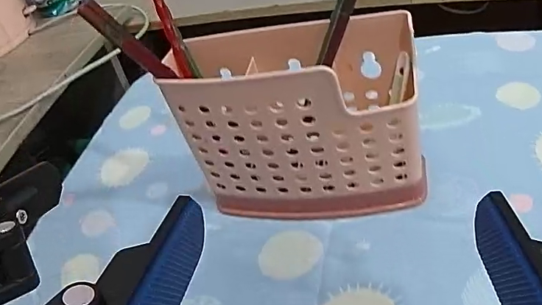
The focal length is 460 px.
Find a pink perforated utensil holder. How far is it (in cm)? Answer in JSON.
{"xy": [308, 137], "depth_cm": 32.0}
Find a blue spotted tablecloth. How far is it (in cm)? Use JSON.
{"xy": [430, 280], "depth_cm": 30.0}
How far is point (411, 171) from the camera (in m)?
0.344
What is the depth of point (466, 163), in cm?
38.6
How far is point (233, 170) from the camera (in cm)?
35.3
